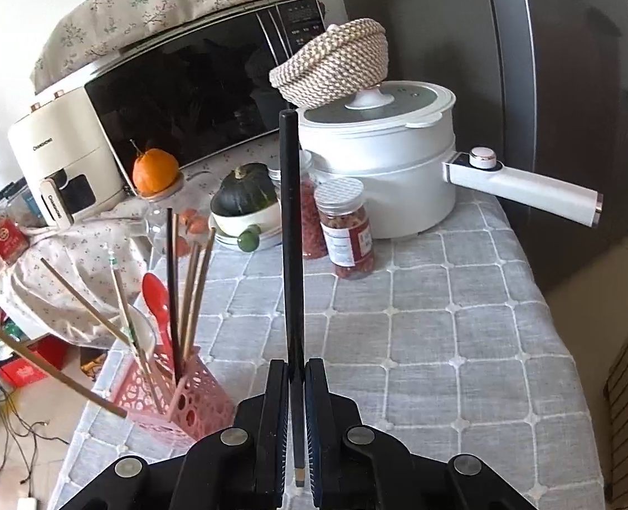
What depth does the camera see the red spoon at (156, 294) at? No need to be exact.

~27 cm

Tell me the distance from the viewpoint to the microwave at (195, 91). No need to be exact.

~54 cm

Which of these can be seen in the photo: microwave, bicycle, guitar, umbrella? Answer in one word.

Microwave

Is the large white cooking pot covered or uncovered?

The pot is covered with its lid.

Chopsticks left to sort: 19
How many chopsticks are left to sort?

There are 19 chopsticks left to sort.

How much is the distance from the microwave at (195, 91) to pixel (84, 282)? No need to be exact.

~47 cm

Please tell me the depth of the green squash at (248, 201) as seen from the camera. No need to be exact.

~51 cm

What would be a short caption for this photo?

Gripper holding a black stick over a table

